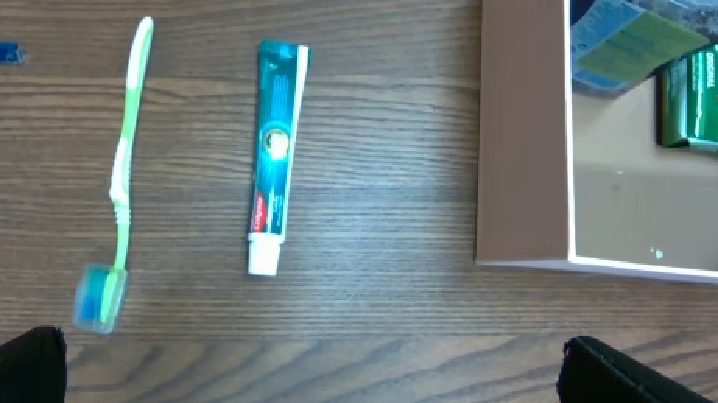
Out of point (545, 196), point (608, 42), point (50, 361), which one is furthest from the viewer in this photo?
point (608, 42)

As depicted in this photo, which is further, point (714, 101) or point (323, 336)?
point (714, 101)

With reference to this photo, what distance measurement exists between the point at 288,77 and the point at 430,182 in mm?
110

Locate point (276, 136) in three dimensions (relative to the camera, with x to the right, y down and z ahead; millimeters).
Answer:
(-49, -38, 293)

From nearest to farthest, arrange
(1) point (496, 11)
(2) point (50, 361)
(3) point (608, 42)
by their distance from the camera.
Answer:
(2) point (50, 361)
(3) point (608, 42)
(1) point (496, 11)

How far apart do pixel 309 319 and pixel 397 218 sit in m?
0.081

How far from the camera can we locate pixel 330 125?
0.317 meters

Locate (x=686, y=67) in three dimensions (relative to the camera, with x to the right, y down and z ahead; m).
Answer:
(0.205, -0.085, 0.330)

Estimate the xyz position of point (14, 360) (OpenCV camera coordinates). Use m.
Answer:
(-0.055, 0.025, 0.077)

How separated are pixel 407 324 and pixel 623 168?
6.89 inches

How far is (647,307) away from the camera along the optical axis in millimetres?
333

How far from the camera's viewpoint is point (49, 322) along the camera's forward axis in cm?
27.4

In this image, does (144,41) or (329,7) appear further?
(329,7)

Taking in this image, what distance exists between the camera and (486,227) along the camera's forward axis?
0.309m

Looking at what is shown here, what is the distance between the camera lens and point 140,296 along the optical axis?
285 millimetres

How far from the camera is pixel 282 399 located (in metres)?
0.290

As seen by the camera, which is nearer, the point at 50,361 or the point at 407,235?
the point at 50,361

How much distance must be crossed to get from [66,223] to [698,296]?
1.286 feet

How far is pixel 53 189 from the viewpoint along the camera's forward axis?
0.932 ft

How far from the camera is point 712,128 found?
327 mm

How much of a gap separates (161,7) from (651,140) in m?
0.333

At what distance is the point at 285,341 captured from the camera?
0.295 metres

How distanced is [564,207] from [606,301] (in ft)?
0.448
